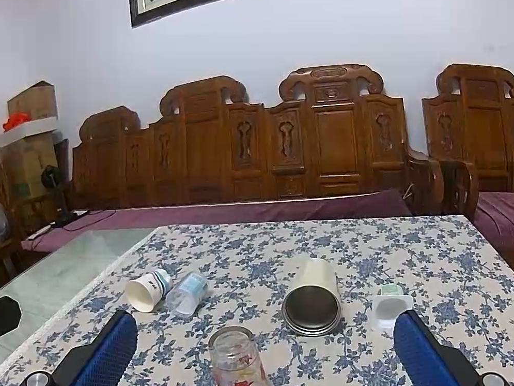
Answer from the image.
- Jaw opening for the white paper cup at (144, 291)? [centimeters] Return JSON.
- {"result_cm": 6.2}
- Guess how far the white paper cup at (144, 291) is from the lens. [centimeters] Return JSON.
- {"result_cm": 57.1}
